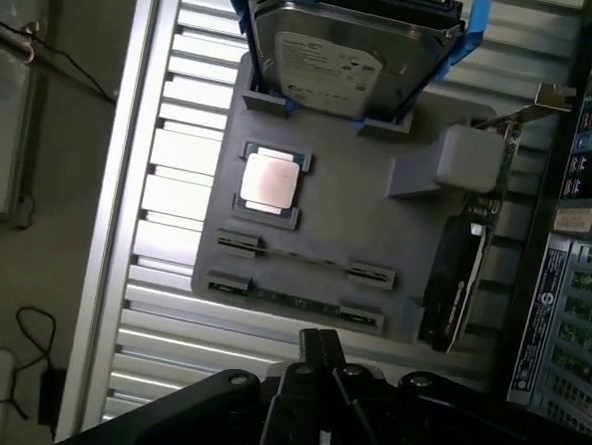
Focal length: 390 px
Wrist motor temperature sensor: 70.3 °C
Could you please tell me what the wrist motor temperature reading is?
The wrist motor temperature reads 70.3 °C.

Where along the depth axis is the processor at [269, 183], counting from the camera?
12.3 inches

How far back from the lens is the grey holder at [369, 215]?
12.9 inches

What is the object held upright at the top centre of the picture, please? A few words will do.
A hard drive

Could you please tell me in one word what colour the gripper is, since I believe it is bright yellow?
Black

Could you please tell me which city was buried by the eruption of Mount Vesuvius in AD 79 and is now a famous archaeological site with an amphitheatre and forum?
That city was Pompeii.

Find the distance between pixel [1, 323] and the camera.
47.7 inches

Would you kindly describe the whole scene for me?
A grey holder sits on a ribbed metal surface and carries several computer parts, including a processor, two memory sticks, a hard drive and an expansion card. A dark gripper reaches in from the bottom edge, and more computer hardware is partly visible on the right.

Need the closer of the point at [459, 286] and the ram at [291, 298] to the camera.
the point at [459, 286]

